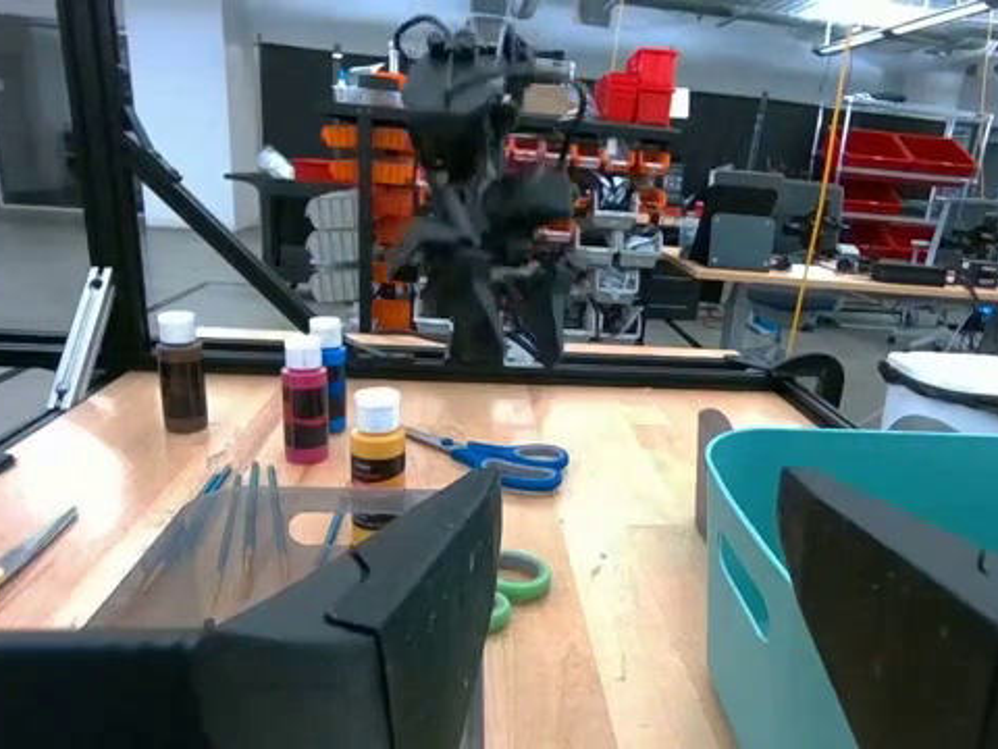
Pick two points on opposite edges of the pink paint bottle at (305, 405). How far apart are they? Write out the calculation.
Real span ≈ 10.1 cm
Endpoints: (305, 336), (305, 462)
Apparent span = 462 − 336 = 126 px
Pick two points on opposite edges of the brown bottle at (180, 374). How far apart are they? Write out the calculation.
Real span ≈ 10.3 cm
Endpoints: (174, 310), (187, 432)
Apparent span = √((187 − 174)² + (432 − 310)²) = 123 px
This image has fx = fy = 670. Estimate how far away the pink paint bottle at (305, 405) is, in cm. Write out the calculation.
Depth = focal length × real span ÷ apparent span = 670 × 10.1 ÷ 126 = 53.7 cm
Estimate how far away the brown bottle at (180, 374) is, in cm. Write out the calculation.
Depth = focal length × real span ÷ apparent span = 670 × 10.3 ÷ 123 = 56.1 cm
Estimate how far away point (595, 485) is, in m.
0.538
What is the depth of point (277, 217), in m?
4.029
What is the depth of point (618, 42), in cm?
501.6
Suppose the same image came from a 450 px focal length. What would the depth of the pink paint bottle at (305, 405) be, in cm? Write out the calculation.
Depth = focal length × real span ÷ apparent span = 450 × 10.1 ÷ 126 = 36.1 cm
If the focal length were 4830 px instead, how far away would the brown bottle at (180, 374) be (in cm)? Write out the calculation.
Depth = focal length × real span ÷ apparent span = 4830 × 10.3 ÷ 123 = 404.5 cm
